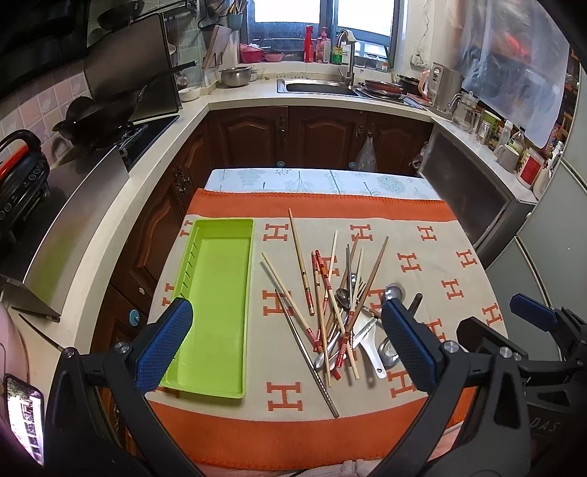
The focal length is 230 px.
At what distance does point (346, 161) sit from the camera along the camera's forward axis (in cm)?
108.1

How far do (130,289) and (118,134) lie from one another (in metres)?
0.541

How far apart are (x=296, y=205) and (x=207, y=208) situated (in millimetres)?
199

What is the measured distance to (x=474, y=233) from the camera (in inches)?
26.91

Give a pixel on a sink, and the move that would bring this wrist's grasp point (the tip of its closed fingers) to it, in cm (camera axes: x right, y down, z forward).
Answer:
(318, 86), offset (17.1, -84.2, 94.1)

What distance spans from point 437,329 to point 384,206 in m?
0.314

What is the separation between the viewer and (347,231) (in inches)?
17.78

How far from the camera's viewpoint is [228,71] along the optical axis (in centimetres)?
94.1

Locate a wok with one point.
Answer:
(91, 121)

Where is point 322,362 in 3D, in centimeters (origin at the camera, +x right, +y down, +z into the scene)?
(4.8, 18.6, 27.7)

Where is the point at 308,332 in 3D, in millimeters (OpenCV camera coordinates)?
(30, 148, 305)

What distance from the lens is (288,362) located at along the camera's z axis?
0.920 feet

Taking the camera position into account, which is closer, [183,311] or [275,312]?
[183,311]

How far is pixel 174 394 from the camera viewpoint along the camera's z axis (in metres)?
0.228

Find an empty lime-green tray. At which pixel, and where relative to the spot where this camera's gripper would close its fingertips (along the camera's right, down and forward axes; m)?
(215,305), offset (-0.117, 0.085, 0.204)

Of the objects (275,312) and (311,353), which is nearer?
(311,353)

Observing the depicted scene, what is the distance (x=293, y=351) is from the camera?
11.49 inches

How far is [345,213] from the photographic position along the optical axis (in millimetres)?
489

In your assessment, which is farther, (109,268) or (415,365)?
(109,268)

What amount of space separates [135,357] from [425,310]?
41.5 centimetres
